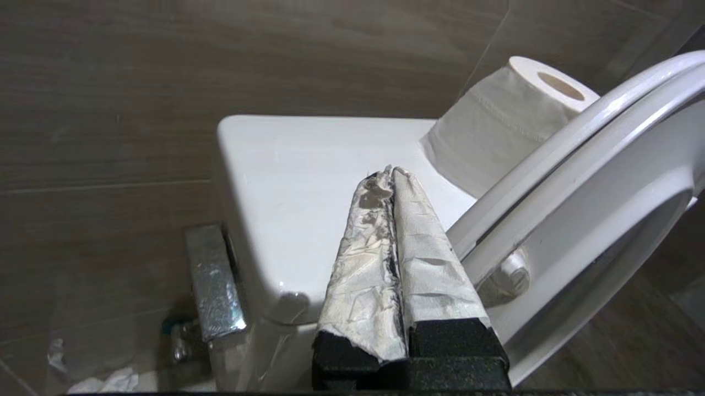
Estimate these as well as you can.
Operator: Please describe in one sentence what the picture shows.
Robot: The picture shows a gripper with fingers wrapped in worn white material over a white toilet cistern, with a roll of toilet paper on top and a raised seat and lid at the right.
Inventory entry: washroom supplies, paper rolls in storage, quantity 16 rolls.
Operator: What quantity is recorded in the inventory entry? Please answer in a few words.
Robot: 16 rolls
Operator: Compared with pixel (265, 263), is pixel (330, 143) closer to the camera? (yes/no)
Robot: No.
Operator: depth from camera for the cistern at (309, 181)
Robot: 263 millimeters.
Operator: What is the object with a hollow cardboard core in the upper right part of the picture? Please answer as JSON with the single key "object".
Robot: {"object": "toilet paper roll"}
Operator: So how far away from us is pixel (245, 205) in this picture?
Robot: 233 millimeters.
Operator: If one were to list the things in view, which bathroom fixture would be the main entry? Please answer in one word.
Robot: Toilet
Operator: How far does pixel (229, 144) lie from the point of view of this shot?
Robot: 271 millimeters.
